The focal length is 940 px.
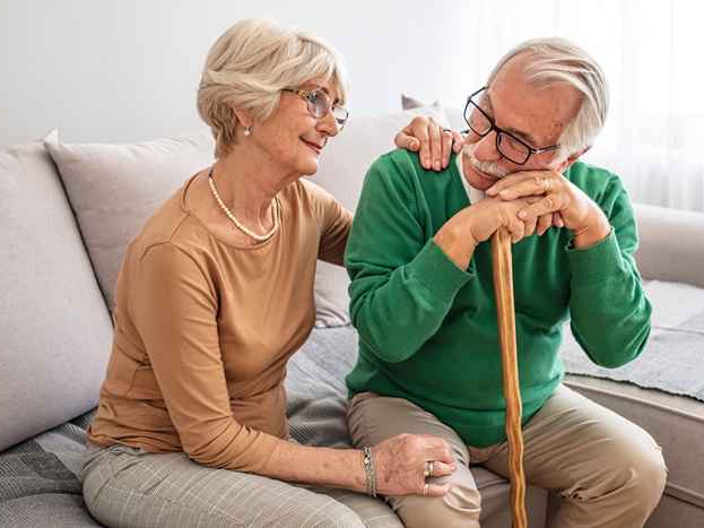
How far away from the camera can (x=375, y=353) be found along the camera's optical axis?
1.55 meters

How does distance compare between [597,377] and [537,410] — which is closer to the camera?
[537,410]

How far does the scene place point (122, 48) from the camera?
2.39m

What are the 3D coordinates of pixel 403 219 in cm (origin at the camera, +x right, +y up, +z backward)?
(9, 7, -153)

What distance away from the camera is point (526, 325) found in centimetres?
160

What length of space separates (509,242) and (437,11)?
1954 mm

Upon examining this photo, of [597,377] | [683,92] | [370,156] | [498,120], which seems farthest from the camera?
[683,92]

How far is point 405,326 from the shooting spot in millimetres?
1433

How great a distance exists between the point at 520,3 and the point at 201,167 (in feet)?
5.29

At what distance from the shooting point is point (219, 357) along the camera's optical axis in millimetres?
1404

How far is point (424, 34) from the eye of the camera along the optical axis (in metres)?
3.18

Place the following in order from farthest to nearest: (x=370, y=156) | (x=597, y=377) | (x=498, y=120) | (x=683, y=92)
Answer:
(x=683, y=92)
(x=370, y=156)
(x=597, y=377)
(x=498, y=120)

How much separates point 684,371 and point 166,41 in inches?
60.1

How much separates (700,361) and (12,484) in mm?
1364

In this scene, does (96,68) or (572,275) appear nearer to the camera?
(572,275)

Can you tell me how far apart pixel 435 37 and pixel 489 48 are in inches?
8.2

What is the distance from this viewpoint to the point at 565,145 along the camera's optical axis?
56.0 inches

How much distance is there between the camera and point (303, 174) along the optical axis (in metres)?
1.48

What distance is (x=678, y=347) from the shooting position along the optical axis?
6.67 feet

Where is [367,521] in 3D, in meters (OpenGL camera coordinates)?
(0.02, -0.39, -1.40)

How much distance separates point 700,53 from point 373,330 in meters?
1.88

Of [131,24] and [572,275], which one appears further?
[131,24]

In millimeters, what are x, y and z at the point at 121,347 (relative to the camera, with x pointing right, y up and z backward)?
(-366, -133, -1485)
